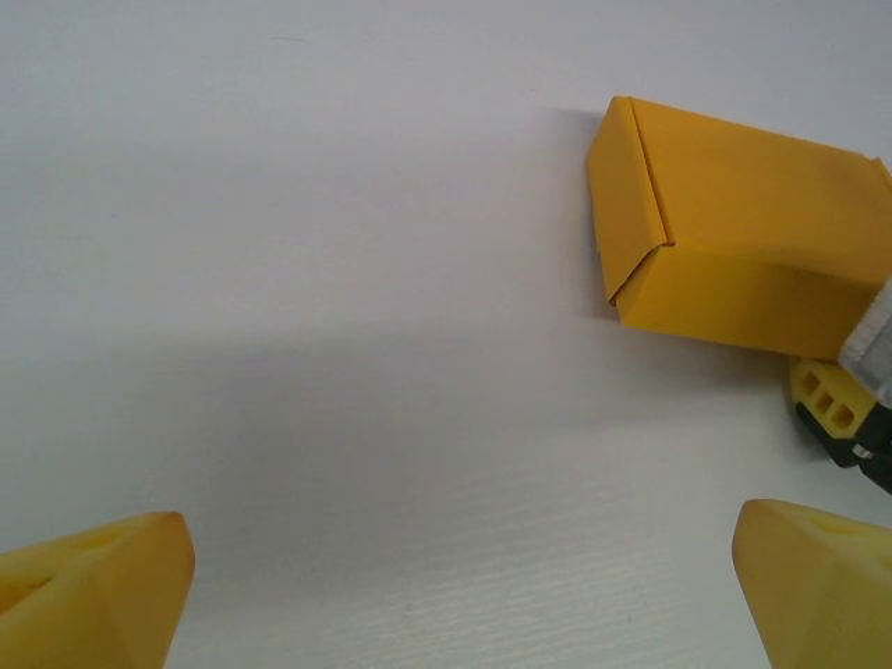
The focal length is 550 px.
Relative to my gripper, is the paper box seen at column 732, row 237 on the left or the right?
The paper box seen at column 732, row 237 lies to the gripper's right.
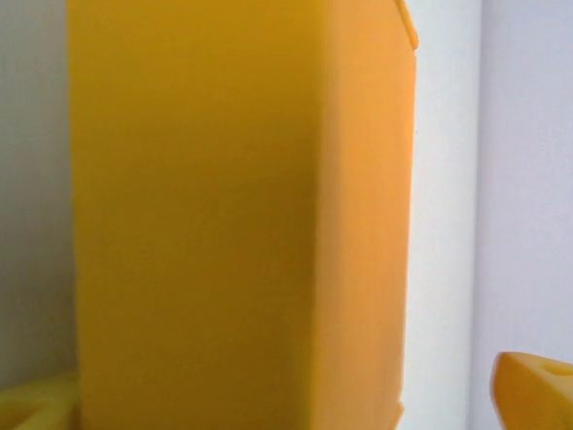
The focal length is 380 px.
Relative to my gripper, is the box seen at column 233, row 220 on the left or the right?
The box seen at column 233, row 220 lies to the gripper's left.
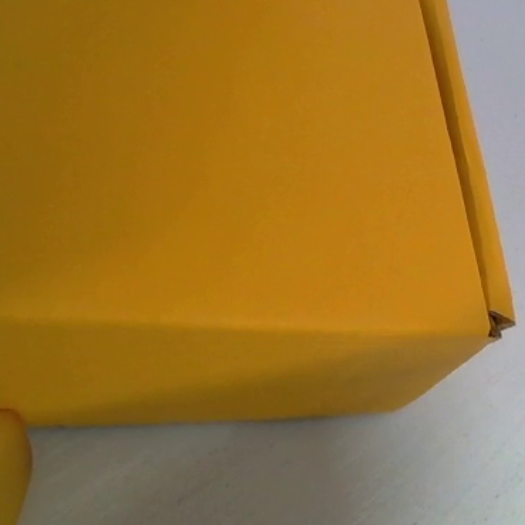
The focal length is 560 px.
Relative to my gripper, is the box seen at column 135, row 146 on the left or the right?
The box seen at column 135, row 146 lies to the gripper's left.
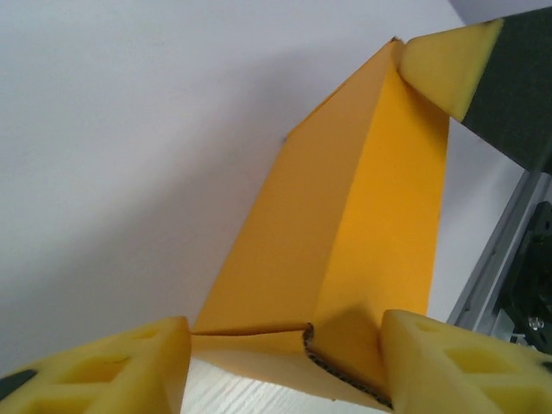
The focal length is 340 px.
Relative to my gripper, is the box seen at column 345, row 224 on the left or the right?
The box seen at column 345, row 224 lies to the gripper's right.
